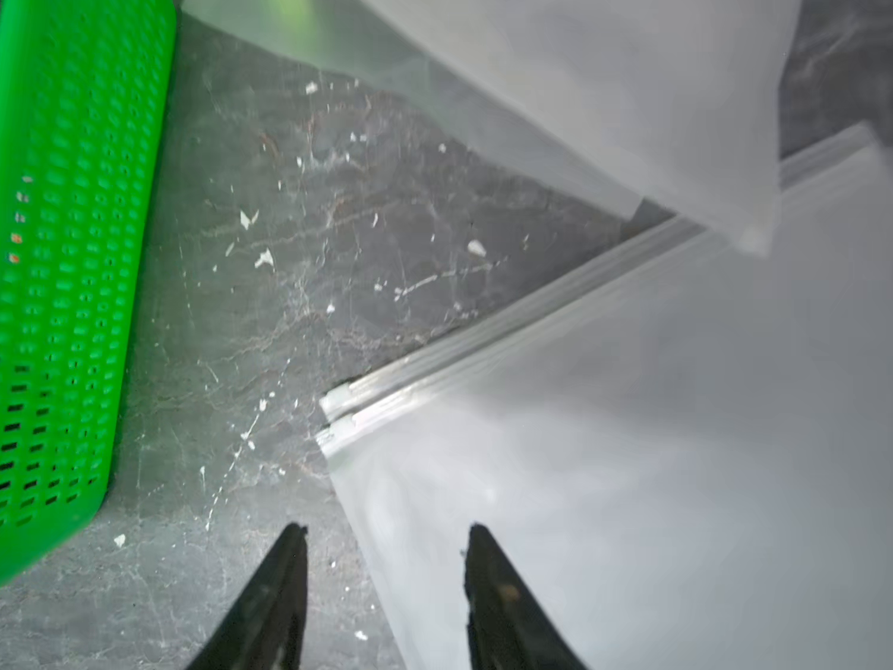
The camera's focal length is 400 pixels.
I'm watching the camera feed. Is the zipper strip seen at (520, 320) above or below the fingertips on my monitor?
above
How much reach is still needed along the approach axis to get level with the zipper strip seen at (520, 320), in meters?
0.10
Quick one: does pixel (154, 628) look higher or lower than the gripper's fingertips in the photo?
lower
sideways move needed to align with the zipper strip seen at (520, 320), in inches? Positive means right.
2
